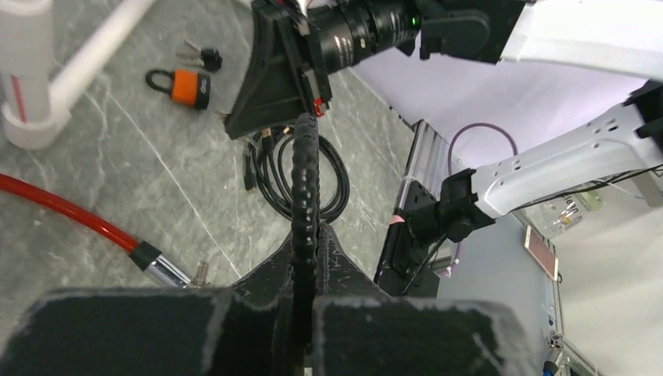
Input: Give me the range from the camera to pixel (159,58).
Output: Roughly 42.7 centimetres from the viewpoint.
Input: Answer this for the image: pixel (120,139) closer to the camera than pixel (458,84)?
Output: Yes
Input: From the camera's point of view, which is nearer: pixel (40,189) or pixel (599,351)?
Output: It looks like pixel (40,189) is nearer.
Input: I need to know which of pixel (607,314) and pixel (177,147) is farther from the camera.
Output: That's pixel (607,314).
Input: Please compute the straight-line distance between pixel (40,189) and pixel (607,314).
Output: Estimated: 188.2 centimetres.
